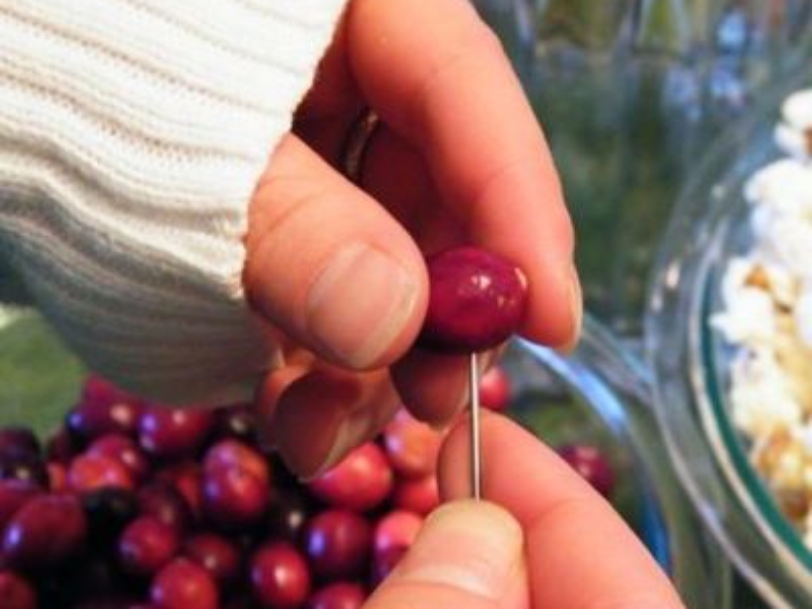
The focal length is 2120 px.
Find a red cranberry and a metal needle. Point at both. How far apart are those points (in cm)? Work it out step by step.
Red cranberry: pixel (471, 301), depth ≈ 30.0 cm
Metal needle: pixel (474, 425), depth ≈ 30.2 cm
Difference in the image plane ≈ 1.8 cm
Depth difference = 30.2 − 30.0 = 0.2 cm
Distance = √(difference in the image plane² + depth difference²) = √(1.8² + 0.2²) = 1.8 cm
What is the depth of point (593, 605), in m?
0.288
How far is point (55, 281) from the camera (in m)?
0.318
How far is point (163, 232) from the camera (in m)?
0.296
